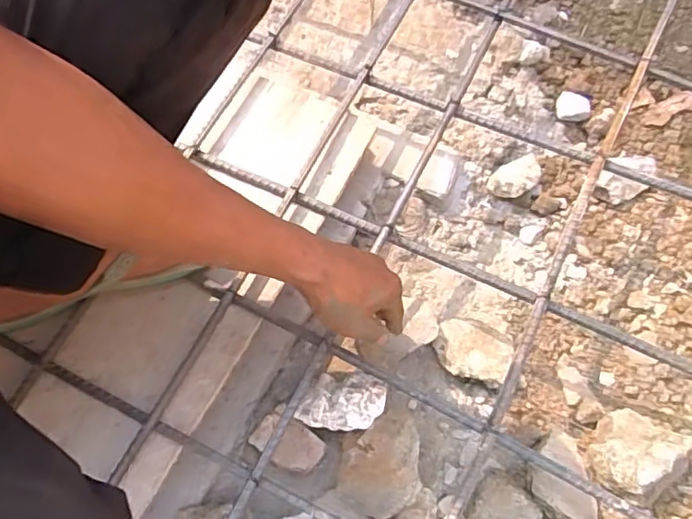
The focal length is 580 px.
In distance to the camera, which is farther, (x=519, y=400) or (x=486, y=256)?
(x=486, y=256)

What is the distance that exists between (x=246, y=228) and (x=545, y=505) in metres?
0.401

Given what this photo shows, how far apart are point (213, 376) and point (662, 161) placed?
0.641 metres

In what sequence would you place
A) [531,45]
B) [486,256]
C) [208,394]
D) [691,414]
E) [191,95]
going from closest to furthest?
1. [191,95]
2. [208,394]
3. [691,414]
4. [486,256]
5. [531,45]

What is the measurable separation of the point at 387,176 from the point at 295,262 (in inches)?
13.56

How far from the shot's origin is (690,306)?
2.230 ft

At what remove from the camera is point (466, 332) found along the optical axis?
25.77 inches

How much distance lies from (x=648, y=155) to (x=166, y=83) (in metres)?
0.676

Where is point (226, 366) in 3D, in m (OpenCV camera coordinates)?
(-0.118, 0.105, 0.570)

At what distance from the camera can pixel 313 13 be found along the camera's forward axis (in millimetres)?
840

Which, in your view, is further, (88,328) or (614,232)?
(614,232)

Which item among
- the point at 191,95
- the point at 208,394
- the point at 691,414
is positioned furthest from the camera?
the point at 691,414

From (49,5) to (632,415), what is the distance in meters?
0.615

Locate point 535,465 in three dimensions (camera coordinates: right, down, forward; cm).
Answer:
(17.5, 19.0, 53.6)

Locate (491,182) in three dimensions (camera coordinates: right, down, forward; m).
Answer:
(0.185, -0.098, 0.739)

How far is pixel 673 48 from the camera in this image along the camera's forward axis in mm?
801

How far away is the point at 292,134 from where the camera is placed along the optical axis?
2.186ft

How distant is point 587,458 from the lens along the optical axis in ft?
1.984

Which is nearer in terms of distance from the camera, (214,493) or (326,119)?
(214,493)

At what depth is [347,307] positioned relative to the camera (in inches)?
17.65

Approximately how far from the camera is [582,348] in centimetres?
67.7

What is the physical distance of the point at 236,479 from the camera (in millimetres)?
595

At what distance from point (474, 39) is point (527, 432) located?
537 millimetres
